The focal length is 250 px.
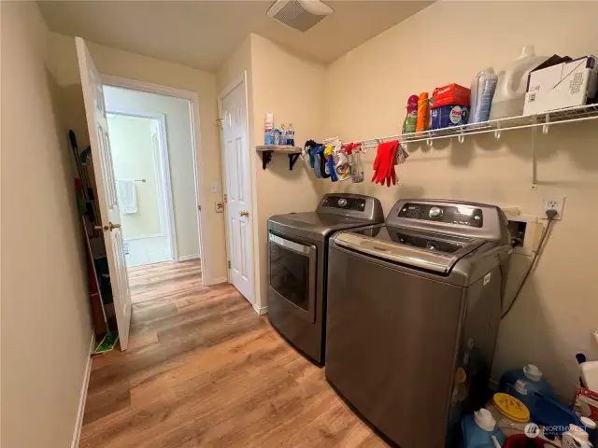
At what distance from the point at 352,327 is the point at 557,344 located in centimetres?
102

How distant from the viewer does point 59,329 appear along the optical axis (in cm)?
116

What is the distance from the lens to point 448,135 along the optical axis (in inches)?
55.8

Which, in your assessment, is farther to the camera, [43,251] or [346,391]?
[346,391]

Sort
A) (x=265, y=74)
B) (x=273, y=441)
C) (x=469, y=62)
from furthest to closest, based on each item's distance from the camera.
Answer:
(x=265, y=74), (x=469, y=62), (x=273, y=441)

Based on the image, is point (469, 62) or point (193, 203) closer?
point (469, 62)

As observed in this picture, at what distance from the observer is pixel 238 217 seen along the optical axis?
249 centimetres

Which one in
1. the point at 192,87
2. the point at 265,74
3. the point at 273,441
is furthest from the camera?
the point at 192,87

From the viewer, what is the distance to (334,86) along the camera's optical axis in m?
2.31

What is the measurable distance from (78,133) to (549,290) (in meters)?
3.34

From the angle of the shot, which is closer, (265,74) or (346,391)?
(346,391)

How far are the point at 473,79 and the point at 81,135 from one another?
2.82m

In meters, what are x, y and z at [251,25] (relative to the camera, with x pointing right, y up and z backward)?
(-0.34, 1.45, -1.81)

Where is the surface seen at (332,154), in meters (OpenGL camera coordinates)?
(0.25, 0.53, -1.88)

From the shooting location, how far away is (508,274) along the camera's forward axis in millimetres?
1354

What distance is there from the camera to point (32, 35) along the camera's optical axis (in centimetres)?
136

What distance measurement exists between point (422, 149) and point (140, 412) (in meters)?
2.31

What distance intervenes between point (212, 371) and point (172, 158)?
9.95 feet

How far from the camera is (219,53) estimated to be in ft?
7.28

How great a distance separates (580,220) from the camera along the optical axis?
113 centimetres

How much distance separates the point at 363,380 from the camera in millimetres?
1229

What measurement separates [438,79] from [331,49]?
3.29 ft

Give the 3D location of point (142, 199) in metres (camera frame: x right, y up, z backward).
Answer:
(-3.05, 0.48, -4.85)
